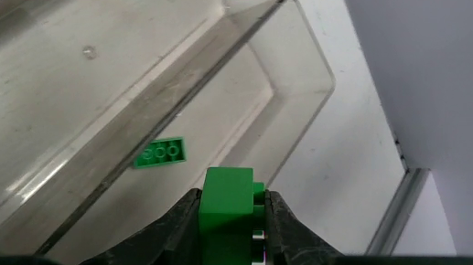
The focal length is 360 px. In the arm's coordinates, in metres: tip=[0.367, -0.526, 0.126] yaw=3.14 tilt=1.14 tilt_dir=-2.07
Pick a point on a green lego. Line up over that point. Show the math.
Green lego: pixel (231, 216)
Spot straight below the gripper: (120, 189)
Error right in the image ≈ -0.018 m (measured parallel to the ground, though from here the point appears right of the landing spot)
Error up in the image ≈ -0.004 m
Image right, in the arm's axes = (cos(yaw), sin(yaw)) = (cos(3.14), sin(3.14)) = (-1.000, 0.002)
Image up, in the arm's axes = (-sin(yaw), cos(yaw)) = (-0.002, -1.000)
Move = error right · image right + error up · image up = -0.018 · (-1.000, 0.002) + (-0.004) · (-0.002, -1.000) = (0.018, 0.004) m
New position = tip + move = (0.367, -0.526) + (0.018, 0.004) = (0.385, -0.522) m
Distance to move = √(0.018² + 0.004²) = 0.018 m
Lined up before the move (within 0.02 m)? 0.018 < 0.02, so yes
